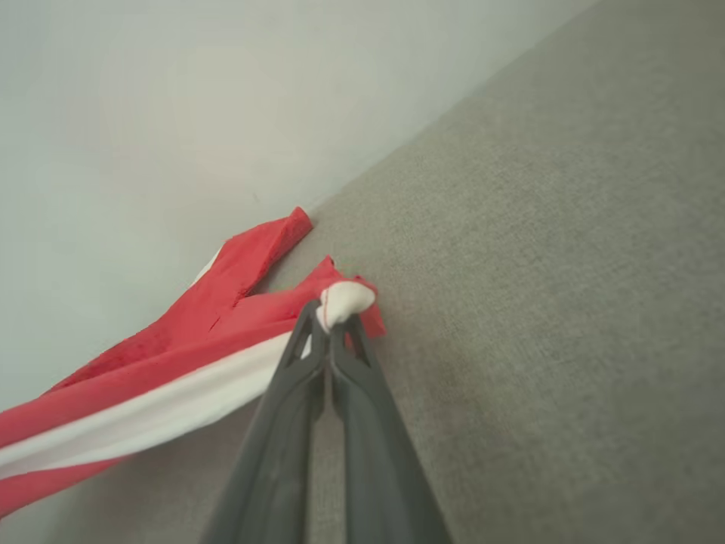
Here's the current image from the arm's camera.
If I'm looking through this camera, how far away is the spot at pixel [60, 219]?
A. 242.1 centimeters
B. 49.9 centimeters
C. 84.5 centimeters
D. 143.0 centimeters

B. 49.9 centimeters

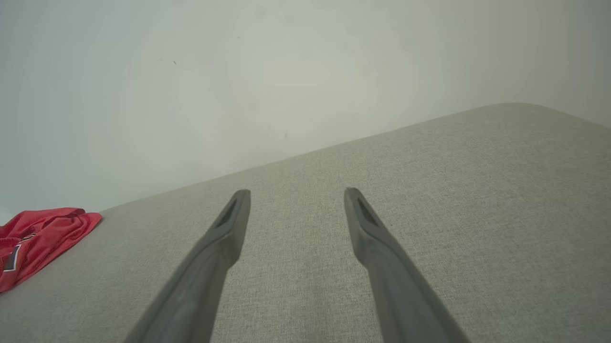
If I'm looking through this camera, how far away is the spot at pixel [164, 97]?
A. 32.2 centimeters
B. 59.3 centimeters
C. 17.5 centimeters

B. 59.3 centimeters

